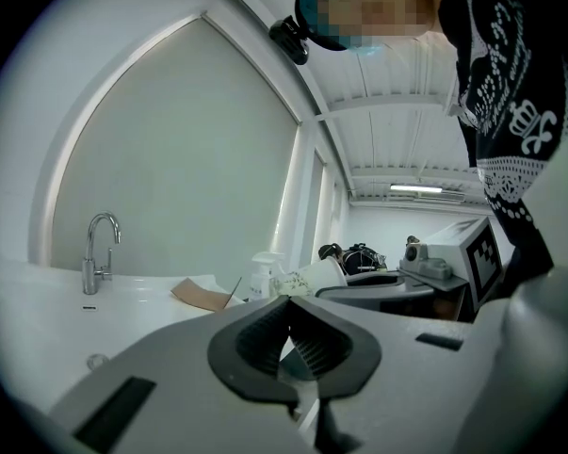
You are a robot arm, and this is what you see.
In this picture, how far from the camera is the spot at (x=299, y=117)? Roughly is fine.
About 5 ft.

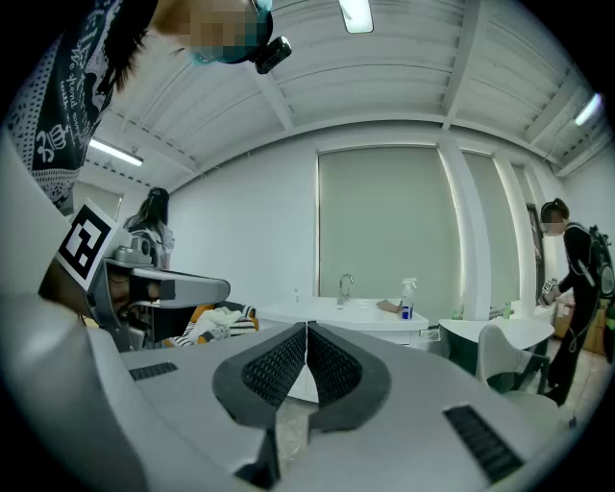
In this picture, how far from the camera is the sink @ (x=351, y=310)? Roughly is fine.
About 3 ft.

